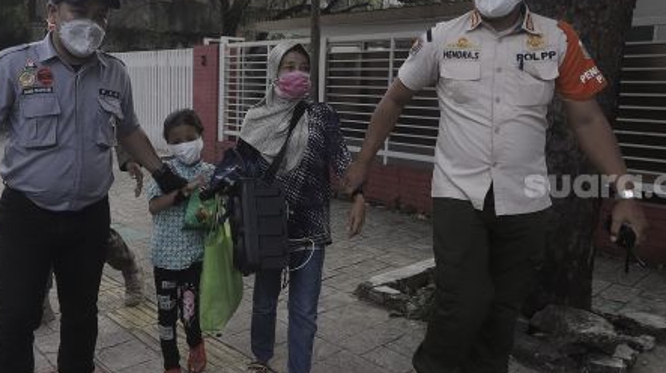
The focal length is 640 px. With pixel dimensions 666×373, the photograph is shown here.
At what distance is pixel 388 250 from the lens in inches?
232

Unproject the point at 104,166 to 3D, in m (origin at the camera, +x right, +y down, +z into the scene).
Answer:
(-0.93, -0.08, 2.53)

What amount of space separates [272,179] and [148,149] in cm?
61

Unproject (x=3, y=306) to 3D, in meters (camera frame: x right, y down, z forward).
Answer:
(-1.25, 0.45, 2.32)

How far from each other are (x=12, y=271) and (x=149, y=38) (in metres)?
18.4

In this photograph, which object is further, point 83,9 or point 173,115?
point 173,115

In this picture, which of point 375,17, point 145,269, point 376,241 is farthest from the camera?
point 375,17

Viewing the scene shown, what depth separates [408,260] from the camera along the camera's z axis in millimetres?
5590

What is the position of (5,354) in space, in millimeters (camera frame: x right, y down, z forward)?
(-1260, 646, 2352)

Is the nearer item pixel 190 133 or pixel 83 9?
pixel 83 9

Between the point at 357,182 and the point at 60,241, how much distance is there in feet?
4.08

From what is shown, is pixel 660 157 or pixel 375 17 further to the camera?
pixel 375 17

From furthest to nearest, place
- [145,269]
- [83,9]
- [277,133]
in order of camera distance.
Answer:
[145,269] → [277,133] → [83,9]

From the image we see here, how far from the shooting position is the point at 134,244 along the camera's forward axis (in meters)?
5.88

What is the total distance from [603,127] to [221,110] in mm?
7892

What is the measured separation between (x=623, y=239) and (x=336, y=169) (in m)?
1.20

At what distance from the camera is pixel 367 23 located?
1130cm

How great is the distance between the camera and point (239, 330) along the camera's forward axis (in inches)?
154

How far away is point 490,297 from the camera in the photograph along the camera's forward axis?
2.66 m

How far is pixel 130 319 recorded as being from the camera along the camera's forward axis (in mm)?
4006

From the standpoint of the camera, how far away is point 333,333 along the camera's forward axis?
155 inches

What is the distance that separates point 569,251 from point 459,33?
1.75 meters

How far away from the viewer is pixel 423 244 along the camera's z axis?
20.1 ft
